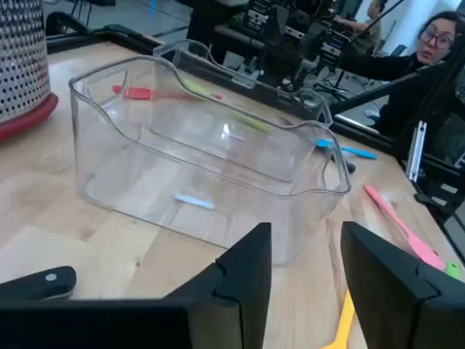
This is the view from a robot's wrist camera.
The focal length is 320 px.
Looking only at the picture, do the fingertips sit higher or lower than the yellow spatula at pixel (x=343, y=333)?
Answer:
higher
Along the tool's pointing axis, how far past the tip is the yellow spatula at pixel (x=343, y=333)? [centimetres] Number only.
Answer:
11.9
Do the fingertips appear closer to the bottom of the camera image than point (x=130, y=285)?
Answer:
no
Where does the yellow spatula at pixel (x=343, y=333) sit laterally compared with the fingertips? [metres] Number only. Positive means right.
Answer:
+0.050
